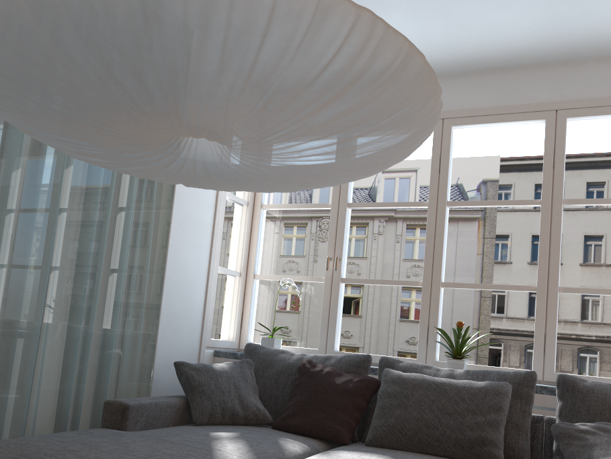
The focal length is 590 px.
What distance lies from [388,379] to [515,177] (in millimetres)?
58963

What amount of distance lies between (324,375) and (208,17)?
2.32m

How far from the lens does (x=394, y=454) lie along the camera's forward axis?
2.67m

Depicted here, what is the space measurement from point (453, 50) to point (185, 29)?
113 inches

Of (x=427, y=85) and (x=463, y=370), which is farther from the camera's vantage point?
(x=463, y=370)

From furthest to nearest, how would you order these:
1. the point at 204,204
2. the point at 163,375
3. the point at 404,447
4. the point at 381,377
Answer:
1. the point at 204,204
2. the point at 163,375
3. the point at 381,377
4. the point at 404,447

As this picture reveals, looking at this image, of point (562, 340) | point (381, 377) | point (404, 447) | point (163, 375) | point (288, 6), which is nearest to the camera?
point (288, 6)

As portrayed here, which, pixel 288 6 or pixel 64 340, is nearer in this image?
pixel 288 6

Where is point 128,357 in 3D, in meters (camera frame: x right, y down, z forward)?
(-0.99, 0.71, 3.24)

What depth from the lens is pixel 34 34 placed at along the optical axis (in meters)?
1.33

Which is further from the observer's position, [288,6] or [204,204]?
[204,204]

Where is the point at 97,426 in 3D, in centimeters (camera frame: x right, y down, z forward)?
(-109, 103, 302)

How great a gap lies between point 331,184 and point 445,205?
196 centimetres

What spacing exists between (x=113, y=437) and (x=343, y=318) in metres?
61.5

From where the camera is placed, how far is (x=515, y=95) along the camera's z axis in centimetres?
388

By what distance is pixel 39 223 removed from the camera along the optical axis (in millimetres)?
2724

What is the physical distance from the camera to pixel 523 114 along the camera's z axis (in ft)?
12.6

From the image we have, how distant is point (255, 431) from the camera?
294 cm

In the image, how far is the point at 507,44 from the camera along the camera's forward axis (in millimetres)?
3669

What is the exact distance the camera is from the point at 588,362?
5148 centimetres

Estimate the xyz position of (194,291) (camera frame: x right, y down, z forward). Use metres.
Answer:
(-0.72, 0.40, 3.82)

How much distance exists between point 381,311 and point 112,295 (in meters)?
59.6

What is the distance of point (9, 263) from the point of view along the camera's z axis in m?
2.57
